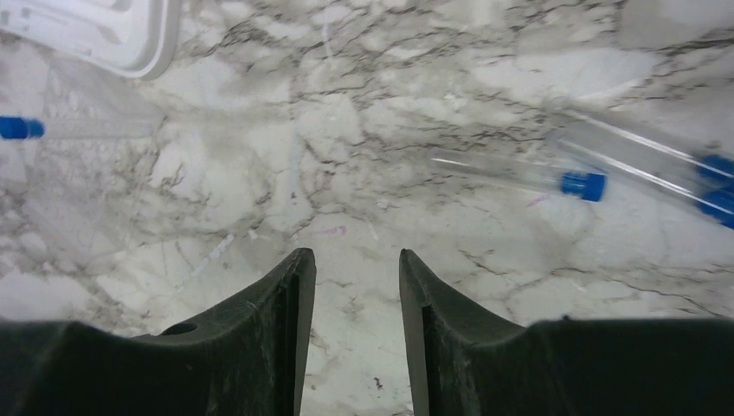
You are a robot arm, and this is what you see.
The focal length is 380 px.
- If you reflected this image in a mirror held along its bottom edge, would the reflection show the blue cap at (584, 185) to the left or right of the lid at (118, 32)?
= right
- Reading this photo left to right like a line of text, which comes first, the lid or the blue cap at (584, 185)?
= the lid
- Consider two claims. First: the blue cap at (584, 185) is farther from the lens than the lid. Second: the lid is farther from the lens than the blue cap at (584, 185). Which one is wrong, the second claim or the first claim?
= the first claim
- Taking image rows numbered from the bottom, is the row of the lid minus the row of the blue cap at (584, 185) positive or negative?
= positive
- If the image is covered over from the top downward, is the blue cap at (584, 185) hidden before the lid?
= no
